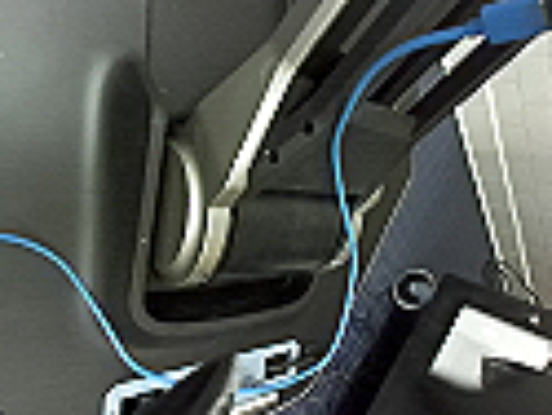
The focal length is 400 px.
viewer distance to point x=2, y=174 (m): 0.284
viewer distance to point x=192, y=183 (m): 0.288
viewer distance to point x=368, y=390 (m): 1.241
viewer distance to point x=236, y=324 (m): 0.386
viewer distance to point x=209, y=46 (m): 0.415
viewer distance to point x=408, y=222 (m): 1.206
